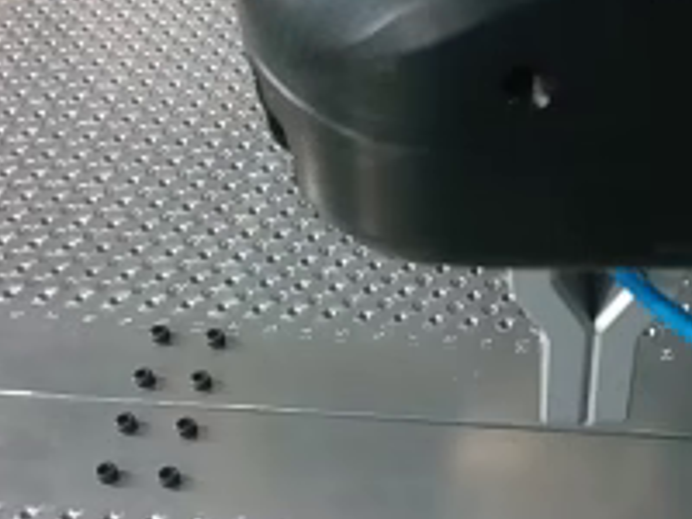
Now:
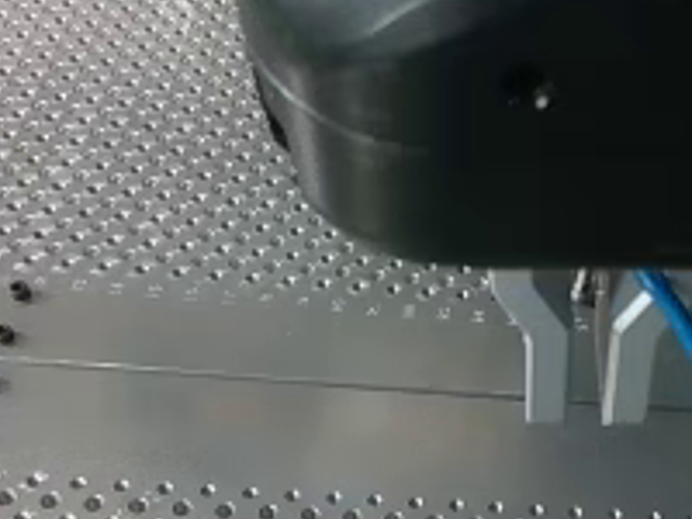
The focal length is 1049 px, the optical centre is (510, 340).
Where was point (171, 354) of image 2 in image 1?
[361, 398]
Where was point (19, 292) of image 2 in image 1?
[214, 339]
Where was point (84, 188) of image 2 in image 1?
[271, 235]
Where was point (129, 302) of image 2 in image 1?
[320, 347]
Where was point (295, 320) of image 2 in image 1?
[481, 361]
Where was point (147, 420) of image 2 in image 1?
[341, 466]
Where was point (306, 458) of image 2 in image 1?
[500, 504]
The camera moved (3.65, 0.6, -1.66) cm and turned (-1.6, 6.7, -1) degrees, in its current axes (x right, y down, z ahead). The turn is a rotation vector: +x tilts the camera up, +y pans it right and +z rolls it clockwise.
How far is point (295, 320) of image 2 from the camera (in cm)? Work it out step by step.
In image 1: (481, 361)
Lens distortion: small
With the camera's turn undone = (481, 361) rotated by (1.6, -6.7, 1) degrees = (357, 330)
Disparity in x = 357 - 295 = 62 px
Pixels from centre = 357 - 510 = -153 px
Depth = (focal length * move right - pixels from centre * move ahead) / disparity = (1049 * 3.65 - (-153) * (-1.66)) / 62 = (3828.85 - 253.98) / 62 = 3574.87 / 62 = 57.7 cm
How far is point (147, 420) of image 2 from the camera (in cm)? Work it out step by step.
In image 1: (341, 466)
Lens distortion: small
With the camera's turn undone = (341, 466) rotated by (1.6, -6.7, 1) degrees = (211, 435)
Disparity in x = 211 - 147 = 64 px
Pixels from centre = 211 - 510 = -299 px
Depth = (focal length * move right - pixels from centre * move ahead) / disparity = (1049 * 3.65 - (-299) * (-1.66)) / 64 = (3828.85 - 496.34) / 64 = 3332.51 / 64 = 52.1 cm
